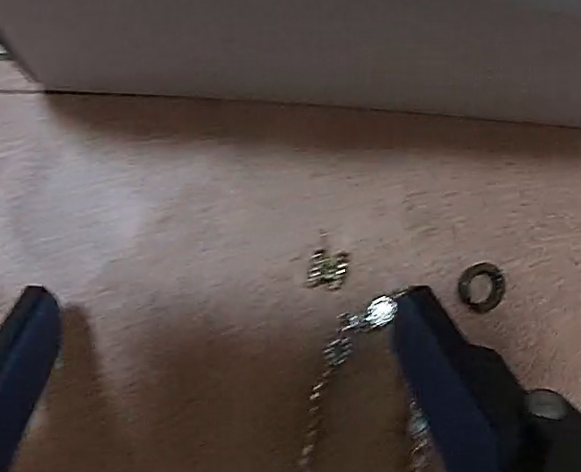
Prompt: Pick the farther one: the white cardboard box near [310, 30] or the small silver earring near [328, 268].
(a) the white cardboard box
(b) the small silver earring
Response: b

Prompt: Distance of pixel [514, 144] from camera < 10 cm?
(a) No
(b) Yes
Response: a

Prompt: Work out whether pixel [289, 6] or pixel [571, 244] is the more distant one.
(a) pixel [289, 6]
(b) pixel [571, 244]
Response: b

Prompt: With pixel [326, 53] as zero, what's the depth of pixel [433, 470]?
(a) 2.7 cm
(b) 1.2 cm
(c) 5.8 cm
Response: a

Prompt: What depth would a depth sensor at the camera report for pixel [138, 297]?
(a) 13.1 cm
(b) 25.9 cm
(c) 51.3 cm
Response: a

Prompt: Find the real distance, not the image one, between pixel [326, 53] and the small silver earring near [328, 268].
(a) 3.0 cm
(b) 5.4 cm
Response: b

